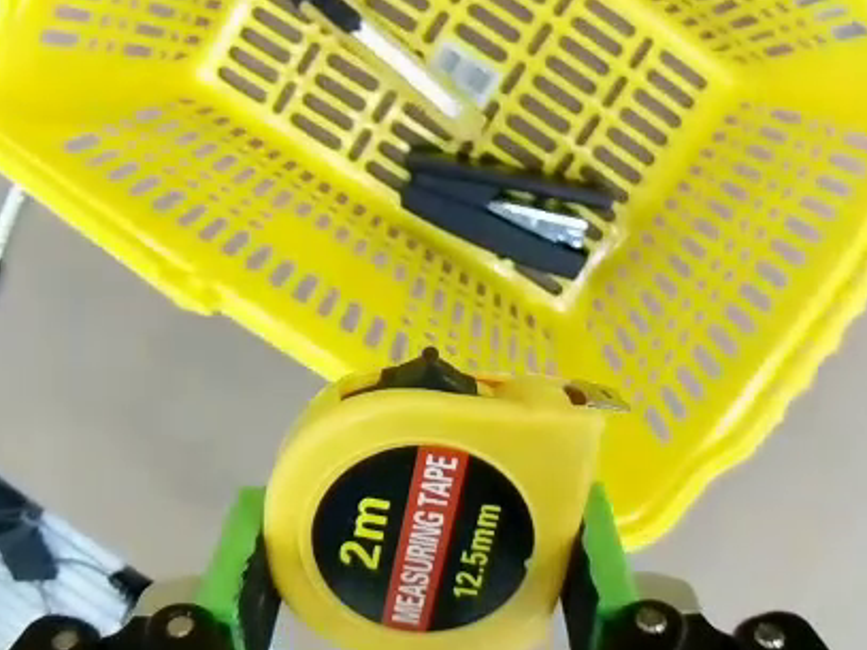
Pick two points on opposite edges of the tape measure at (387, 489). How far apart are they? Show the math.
True size: about 5.0 cm
Edge pixels: (281, 453), (570, 551)
Apparent size = sqrt((570 - 281)^2 + (551 - 453)^2) = 305 px
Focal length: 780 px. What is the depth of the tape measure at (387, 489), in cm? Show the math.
Distance from the camera = focal length * true size / apparent size = 780 * 5.0 / 305 = 12.8 cm
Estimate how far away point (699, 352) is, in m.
0.334
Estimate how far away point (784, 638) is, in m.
0.090
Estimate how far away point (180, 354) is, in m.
0.505
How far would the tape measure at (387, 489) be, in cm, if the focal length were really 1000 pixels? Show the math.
Distance from the camera = focal length * true size / apparent size = 1000 * 5.0 / 305 = 16.4 cm
